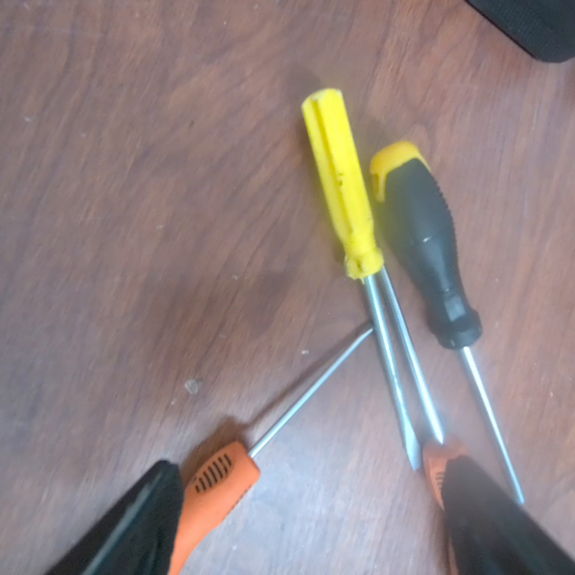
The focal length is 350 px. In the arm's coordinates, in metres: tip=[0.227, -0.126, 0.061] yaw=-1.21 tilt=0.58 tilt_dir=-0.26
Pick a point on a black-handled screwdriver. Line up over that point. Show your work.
Black-handled screwdriver: at (416, 221)
Where the gripper would land: (270, 397)
Offset right in the image ≈ 0.053 m
Offset up in the image ≈ 0.067 m
Image right, in the arm's axes = (cos(yaw), sin(yaw)) = (cos(-1.21), sin(-1.21)) = (0.353, -0.936)
Image up, in the arm's axes = (-sin(yaw), cos(yaw)) = (0.936, 0.353)
Move = offset right * image right + offset up * image up = 0.053 * (0.353, -0.936) + 0.067 * (0.936, 0.353) = (0.081, -0.026) m
Target = tip + move = (0.227, -0.126) + (0.081, -0.026) = (0.308, -0.152) m
Length of the move = sqrt(0.081^2 + (-0.026)^2) = 0.085 m
Lined up to begin with (within 0.02 m)? 0.085 >= 0.02, so no
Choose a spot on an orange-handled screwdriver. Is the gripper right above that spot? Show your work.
Orange-handled screwdriver: at (223, 479)
Where the gripper would land: (270, 397)
Offset right in the image ≈ -0.020 m
Offset up in the image ≈ -0.020 m
Image right, in the arm's axes = (cos(yaw), sin(yaw)) = (cos(-1.21), sin(-1.21)) = (0.353, -0.936)
Image up, in the arm's axes = (-sin(yaw), cos(yaw)) = (0.936, 0.353)
Move = offset right * image right + offset up * image up = -0.020 * (0.353, -0.936) + (-0.020) * (0.936, 0.353) = (-0.026, 0.012) m
Target = tip + move = (0.227, -0.126) + (-0.026, 0.012) = (0.201, -0.114) m
Length of the move = sqrt((-0.026)^2 + 0.012^2) = 0.029 m
Lined up (within 0.02 m)? 0.029 >= 0.02, so no
